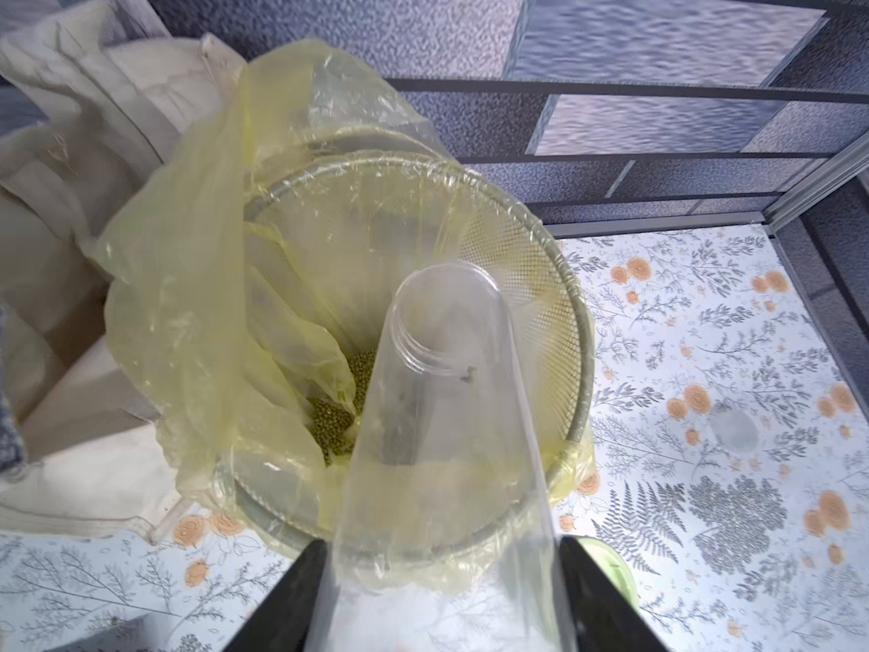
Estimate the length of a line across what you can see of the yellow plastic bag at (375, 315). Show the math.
Physical span ≈ 23.2 cm
Opposite edges: (207, 504), (492, 186)
Apparent span = √((492 − 207)² + (504 − 186)²) = 427 px
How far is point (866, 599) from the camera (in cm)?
48.2
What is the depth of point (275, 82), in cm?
18.3
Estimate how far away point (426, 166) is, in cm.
25.6
